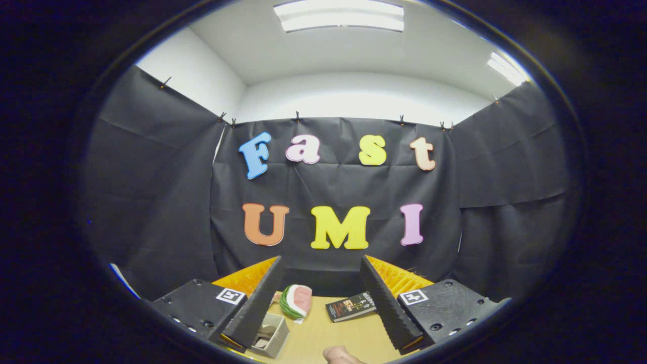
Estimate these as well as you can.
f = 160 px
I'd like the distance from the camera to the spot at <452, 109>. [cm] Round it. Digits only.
158

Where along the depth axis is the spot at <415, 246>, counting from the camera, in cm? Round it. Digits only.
88

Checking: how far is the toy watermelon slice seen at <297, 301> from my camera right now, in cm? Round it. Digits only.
55

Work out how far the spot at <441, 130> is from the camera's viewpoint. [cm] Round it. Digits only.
116

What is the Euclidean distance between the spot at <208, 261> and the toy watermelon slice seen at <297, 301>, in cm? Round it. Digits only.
78

